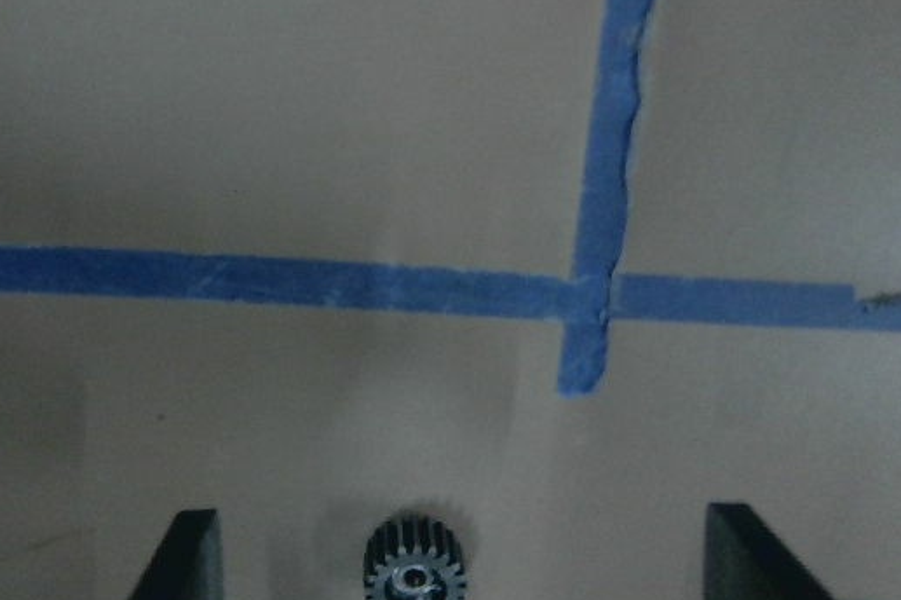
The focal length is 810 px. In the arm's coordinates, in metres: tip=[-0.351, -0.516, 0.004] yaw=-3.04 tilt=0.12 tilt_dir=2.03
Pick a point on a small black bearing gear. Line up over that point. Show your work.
Small black bearing gear: pixel (415, 585)
Where the gripper would land: (449, 484)
Gap right in the picture ≈ -0.008 m
Gap up in the picture ≈ -0.021 m
Picture right, in the arm's axes = (cos(yaw), sin(yaw)) = (cos(-3.04), sin(-3.04)) = (-0.995, -0.101)
Picture up, in the arm's axes = (-sin(yaw), cos(yaw)) = (0.101, -0.995)
Move = gap right × picture right + gap up × picture up = -0.008 × (-0.995, -0.101) + (-0.021) × (0.101, -0.995) = (0.006, 0.022) m
New position = tip + move = (-0.351, -0.516) + (0.006, 0.022) = (-0.345, -0.494) m
Length of the move = √(0.006² + 0.022²) = 0.023 m
Lined up before moving (within 0.02 m)? 0.023 ≥ 0.02, so no
